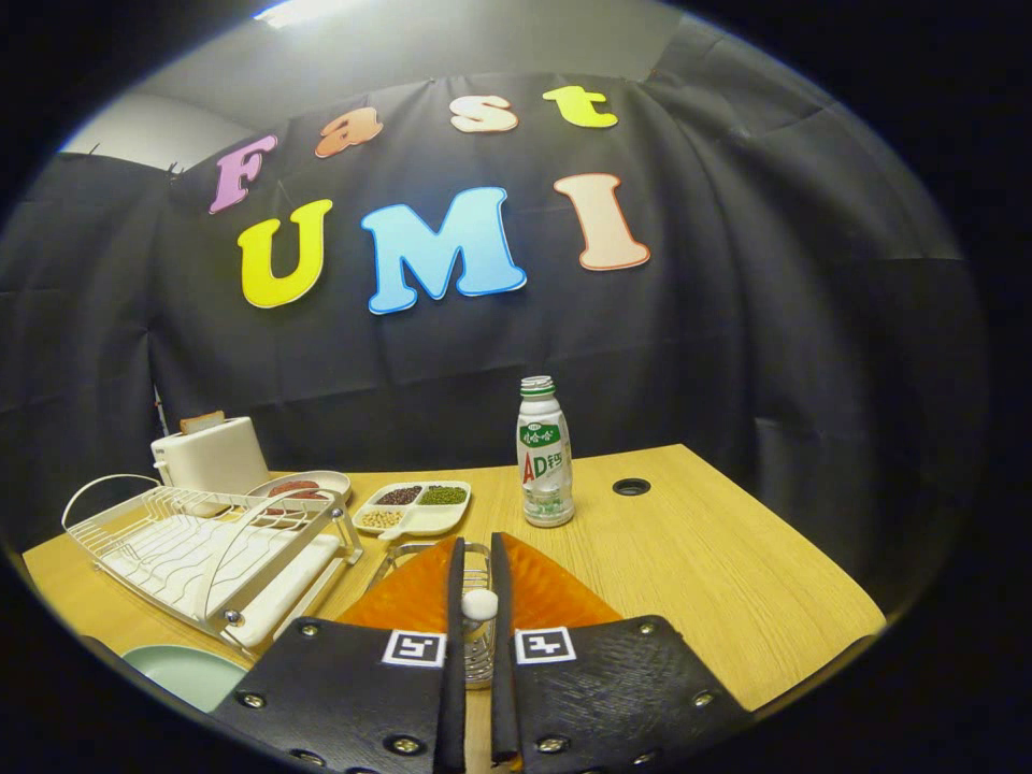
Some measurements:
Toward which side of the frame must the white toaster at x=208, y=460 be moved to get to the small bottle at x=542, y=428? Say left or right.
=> Right
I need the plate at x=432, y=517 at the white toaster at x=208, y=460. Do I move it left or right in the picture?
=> Left
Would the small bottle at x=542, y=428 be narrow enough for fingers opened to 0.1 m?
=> Yes
